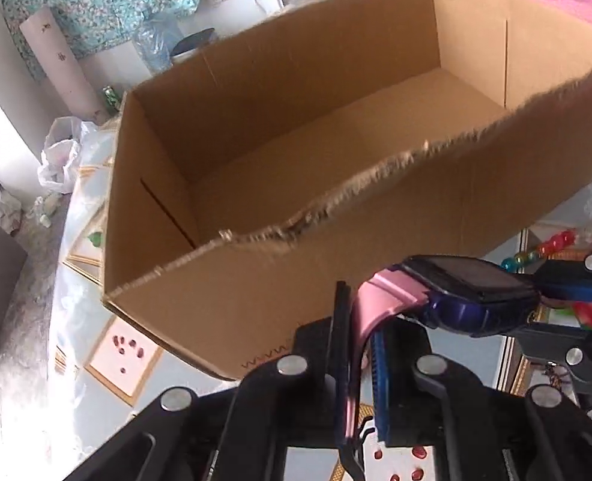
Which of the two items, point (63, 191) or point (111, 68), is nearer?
point (63, 191)

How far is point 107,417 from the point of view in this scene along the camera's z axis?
22.3 centimetres

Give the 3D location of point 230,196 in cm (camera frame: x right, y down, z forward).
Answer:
(-5.7, -3.7, 31.1)

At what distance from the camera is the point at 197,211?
313 millimetres

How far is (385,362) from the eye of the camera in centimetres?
8.3

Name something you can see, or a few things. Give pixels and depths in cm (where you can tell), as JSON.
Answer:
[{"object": "watch", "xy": [464, 286]}, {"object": "patterned tablecloth", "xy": [125, 354], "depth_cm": 25.2}, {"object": "open cardboard box", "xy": [329, 138], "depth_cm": 31.9}]

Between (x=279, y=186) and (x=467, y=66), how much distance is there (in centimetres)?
20.1

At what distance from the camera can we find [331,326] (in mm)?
95

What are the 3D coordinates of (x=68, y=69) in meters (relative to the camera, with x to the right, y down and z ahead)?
(-1.240, -0.835, 1.520)

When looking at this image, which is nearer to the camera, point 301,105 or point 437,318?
point 437,318

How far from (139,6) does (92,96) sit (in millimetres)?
559

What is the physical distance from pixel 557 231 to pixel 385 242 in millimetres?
142

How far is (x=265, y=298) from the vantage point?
0.138m

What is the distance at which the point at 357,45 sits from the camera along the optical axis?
30.2cm

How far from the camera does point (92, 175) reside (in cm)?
43.9

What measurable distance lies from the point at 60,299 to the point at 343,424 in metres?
0.344

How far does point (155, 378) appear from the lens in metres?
0.232

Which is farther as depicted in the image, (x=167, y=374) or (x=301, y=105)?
(x=301, y=105)
